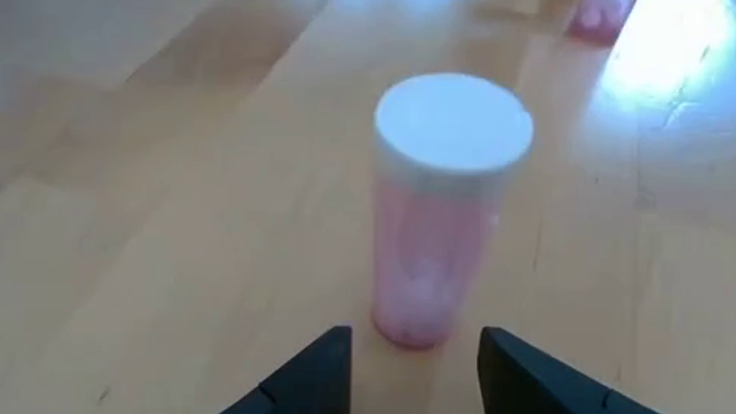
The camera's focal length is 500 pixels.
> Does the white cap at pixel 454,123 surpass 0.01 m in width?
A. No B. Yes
B
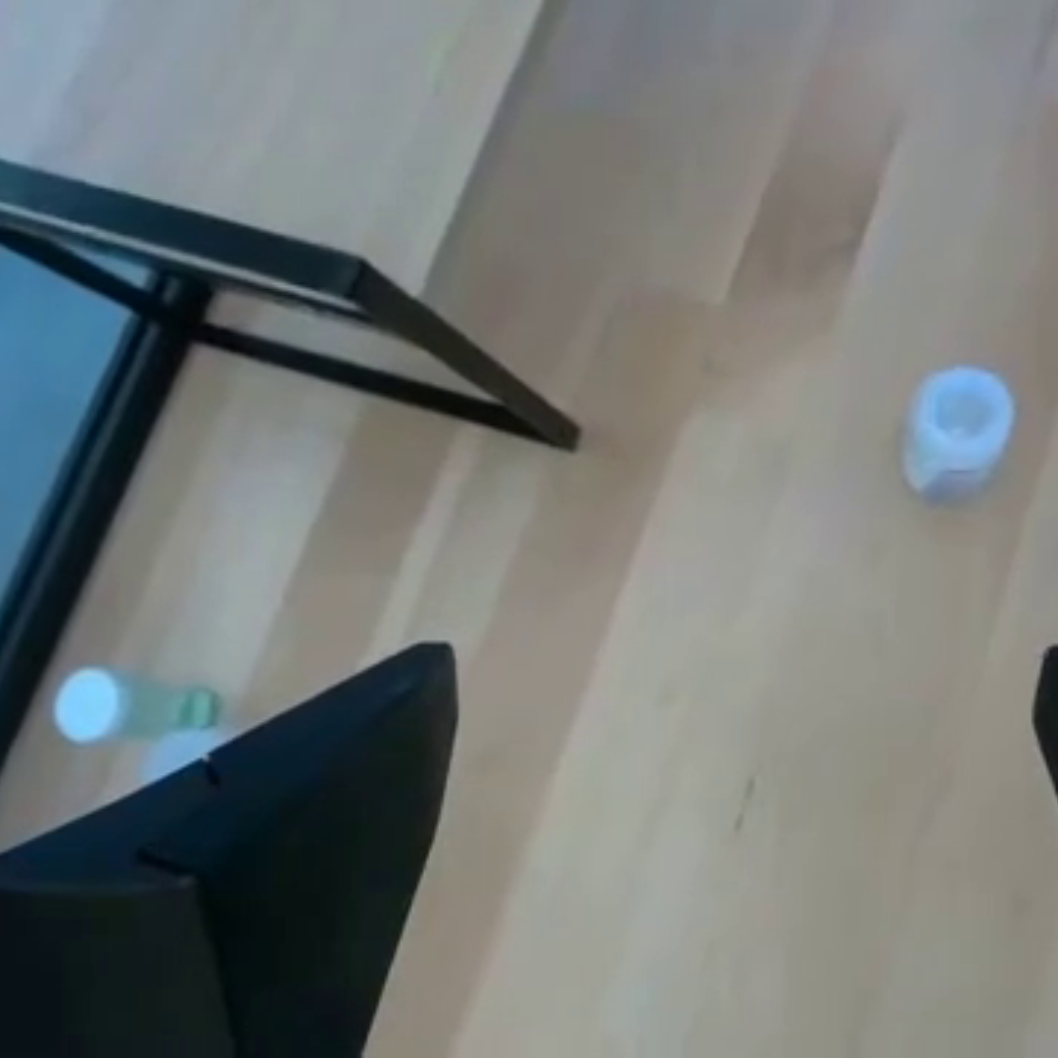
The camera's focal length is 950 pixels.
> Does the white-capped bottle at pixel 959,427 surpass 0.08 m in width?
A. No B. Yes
A
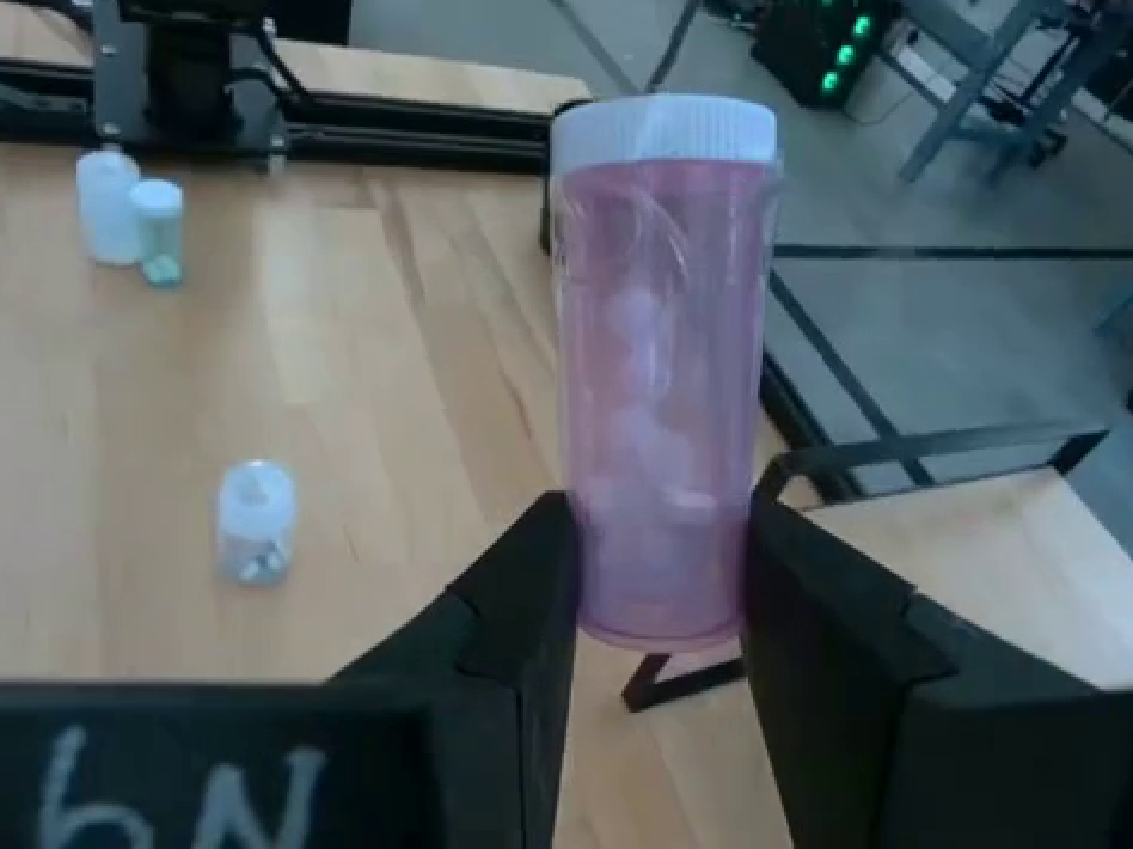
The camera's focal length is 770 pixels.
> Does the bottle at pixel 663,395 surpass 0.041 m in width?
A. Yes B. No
B
